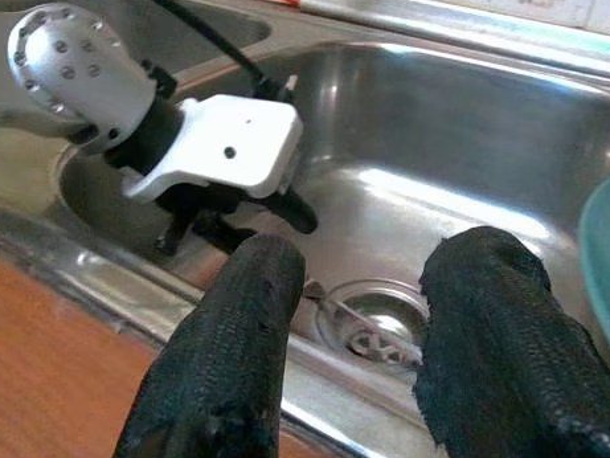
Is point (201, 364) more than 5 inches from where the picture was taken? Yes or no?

no

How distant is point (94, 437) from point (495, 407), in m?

0.133 metres

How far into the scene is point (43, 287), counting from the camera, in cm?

21.2 centimetres

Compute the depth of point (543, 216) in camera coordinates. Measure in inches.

19.5 inches

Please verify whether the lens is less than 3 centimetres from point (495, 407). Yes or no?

no

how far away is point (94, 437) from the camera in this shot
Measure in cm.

16.3 centimetres

